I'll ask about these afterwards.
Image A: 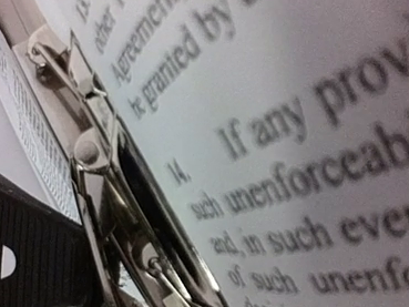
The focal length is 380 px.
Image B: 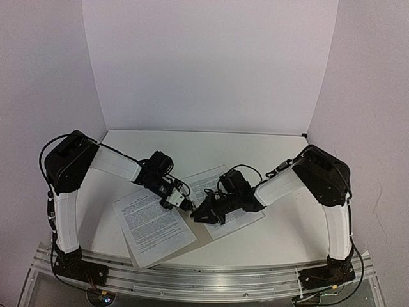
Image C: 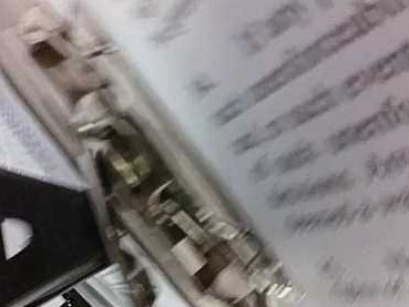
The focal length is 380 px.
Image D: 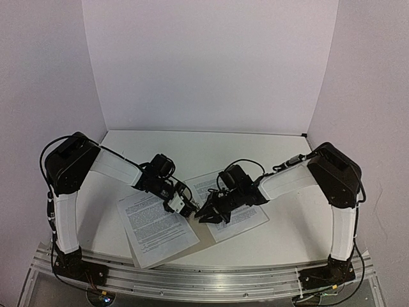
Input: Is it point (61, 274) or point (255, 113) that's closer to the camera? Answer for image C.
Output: point (255, 113)
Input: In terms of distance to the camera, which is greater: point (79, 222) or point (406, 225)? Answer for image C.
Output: point (79, 222)
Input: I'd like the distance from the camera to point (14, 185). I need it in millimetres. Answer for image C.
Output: 75
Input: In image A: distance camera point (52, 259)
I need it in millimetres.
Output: 69
